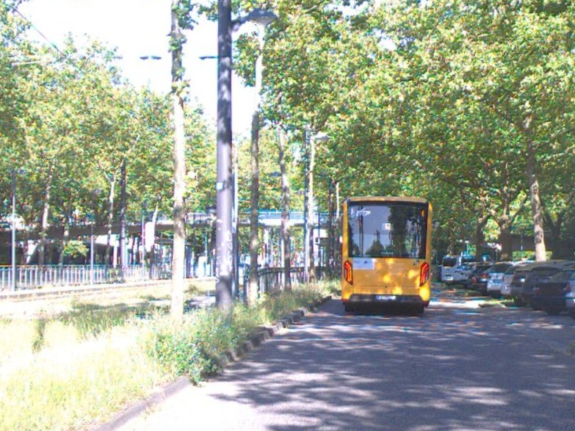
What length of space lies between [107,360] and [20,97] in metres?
34.0

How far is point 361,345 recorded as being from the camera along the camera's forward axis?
2060 centimetres

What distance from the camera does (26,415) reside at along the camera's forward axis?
360 inches

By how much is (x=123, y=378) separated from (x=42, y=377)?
6.10 feet

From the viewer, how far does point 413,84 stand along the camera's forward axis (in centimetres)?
4492

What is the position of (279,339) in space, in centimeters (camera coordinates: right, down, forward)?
(-13, 214, 2157)

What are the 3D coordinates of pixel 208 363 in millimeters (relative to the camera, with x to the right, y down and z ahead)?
(-964, 1744, 14871)

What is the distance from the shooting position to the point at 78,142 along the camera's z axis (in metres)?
57.6

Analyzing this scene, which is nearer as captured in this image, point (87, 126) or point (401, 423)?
point (401, 423)

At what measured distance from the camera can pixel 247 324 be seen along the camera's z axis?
21.9 meters

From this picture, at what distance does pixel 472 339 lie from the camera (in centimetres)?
2200

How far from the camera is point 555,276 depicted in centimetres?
3374

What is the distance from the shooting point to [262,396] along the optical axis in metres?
12.9

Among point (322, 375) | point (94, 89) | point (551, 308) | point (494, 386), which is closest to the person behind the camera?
point (494, 386)

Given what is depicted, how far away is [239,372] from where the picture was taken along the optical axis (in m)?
15.6

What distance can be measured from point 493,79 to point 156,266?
40293 mm

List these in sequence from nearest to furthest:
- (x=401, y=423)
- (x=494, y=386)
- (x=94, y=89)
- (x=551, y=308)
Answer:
(x=401, y=423)
(x=494, y=386)
(x=551, y=308)
(x=94, y=89)

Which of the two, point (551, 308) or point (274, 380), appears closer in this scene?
point (274, 380)

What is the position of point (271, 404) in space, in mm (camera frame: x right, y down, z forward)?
(-162, 1853, 12211)

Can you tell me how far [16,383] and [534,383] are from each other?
6.60 m

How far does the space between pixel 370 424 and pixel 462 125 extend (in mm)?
43324

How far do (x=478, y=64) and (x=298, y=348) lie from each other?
24089mm

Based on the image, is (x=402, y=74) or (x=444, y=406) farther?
(x=402, y=74)
